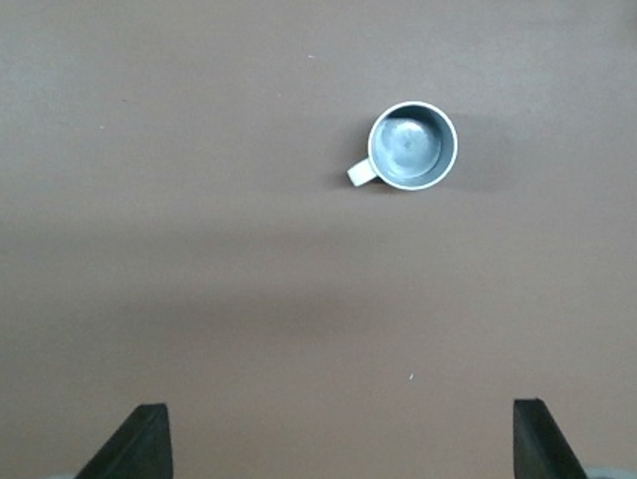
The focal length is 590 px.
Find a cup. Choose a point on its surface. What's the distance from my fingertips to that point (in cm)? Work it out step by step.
Where the fingertips would meet: at (344, 410), depth ≈ 16.4 cm
Cup: at (414, 142), depth ≈ 61.2 cm
Ahead = object depth − fingertip depth = 61.2 − 16.4 = 44.8 cm
Right of the fingertips ≈ 4.4 cm
Down from the fingertips ≈ -11.7 cm
Distance = √(ahead² + right² + down²) = √(44.8² + 4.4² + (-11.7)²) = 46.5 cm
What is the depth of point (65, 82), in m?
0.625
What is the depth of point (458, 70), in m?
0.620
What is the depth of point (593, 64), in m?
0.618
